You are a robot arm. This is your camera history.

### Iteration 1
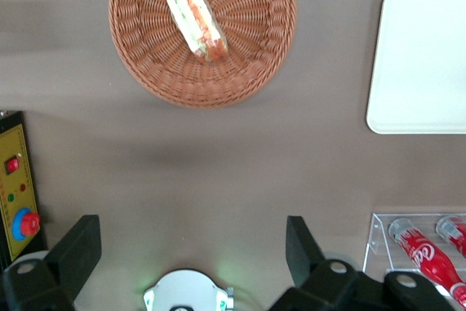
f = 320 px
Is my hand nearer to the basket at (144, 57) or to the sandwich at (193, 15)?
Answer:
sandwich

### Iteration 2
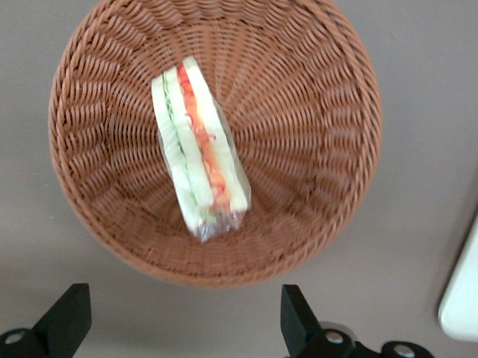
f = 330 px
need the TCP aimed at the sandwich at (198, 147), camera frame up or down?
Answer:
up
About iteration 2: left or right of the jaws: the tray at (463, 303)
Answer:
right
